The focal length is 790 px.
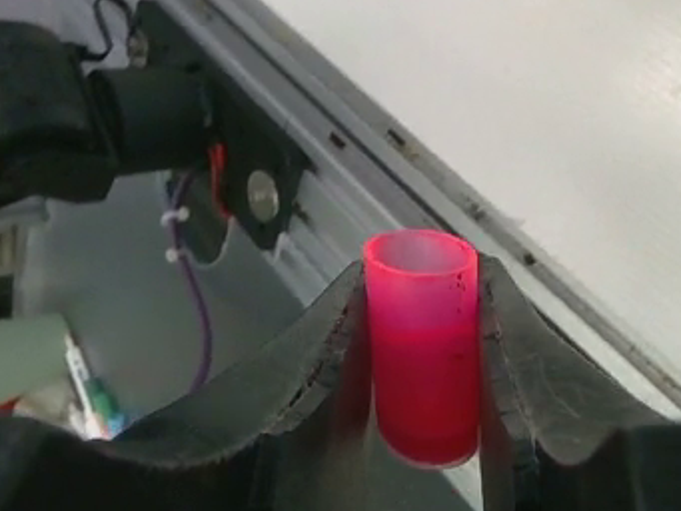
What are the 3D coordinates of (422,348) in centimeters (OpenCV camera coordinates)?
(1.2, 1.4, 11.8)

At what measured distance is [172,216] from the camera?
0.547 m

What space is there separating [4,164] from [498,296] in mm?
336

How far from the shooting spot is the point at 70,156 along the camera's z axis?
0.407 m

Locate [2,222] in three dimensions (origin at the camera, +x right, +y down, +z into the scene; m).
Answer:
(-0.288, -0.031, 0.726)

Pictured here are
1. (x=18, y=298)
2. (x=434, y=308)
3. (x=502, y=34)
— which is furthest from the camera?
(x=18, y=298)

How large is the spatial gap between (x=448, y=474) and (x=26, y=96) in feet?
0.869

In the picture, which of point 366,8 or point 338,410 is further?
point 366,8

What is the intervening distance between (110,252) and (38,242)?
0.603 ft

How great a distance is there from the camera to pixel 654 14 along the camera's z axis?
0.235 metres

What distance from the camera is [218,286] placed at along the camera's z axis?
0.525 m

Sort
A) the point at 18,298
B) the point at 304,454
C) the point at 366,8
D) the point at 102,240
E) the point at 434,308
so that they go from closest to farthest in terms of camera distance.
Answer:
the point at 304,454 → the point at 434,308 → the point at 366,8 → the point at 102,240 → the point at 18,298

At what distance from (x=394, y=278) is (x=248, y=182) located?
1.120 feet

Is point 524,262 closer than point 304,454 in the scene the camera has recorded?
No

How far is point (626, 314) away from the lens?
0.270 m

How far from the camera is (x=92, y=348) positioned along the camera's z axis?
735 mm

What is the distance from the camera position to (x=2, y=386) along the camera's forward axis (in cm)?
71.2

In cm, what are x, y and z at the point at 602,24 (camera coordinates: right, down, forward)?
(8.8, -7.8, 25.2)

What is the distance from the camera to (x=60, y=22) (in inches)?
26.49

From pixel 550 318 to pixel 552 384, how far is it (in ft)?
0.730

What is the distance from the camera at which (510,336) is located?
4.01 inches

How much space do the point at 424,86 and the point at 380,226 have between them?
0.075 m
